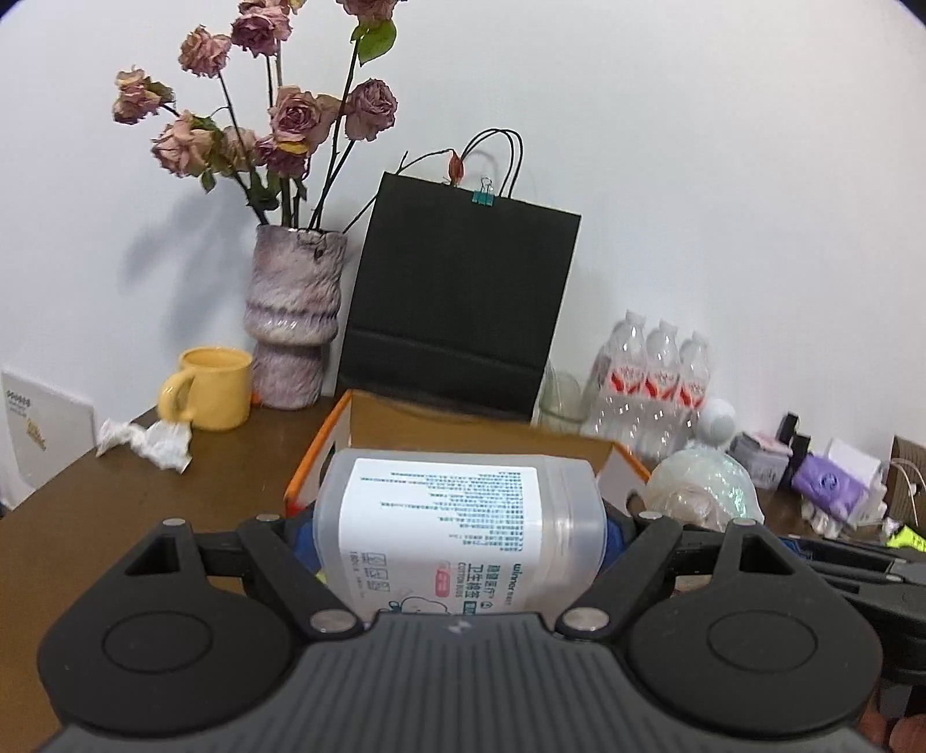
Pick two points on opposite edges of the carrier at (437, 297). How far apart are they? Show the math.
Real size ≈ 25.0 cm
Edge pixels: (356, 280), (556, 324)
Apparent size = √((556 - 356)² + (324 - 280)²) = 205 px
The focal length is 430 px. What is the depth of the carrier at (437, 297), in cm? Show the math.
Depth = focal length · real size / apparent size = 430 · 25.0 / 205 = 52.4 cm
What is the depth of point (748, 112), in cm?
52.4
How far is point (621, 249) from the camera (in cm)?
60.6
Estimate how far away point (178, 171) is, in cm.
34.6
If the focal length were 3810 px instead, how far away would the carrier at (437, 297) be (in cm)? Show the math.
Depth = focal length · real size / apparent size = 3810 · 25.0 / 205 = 464.6 cm
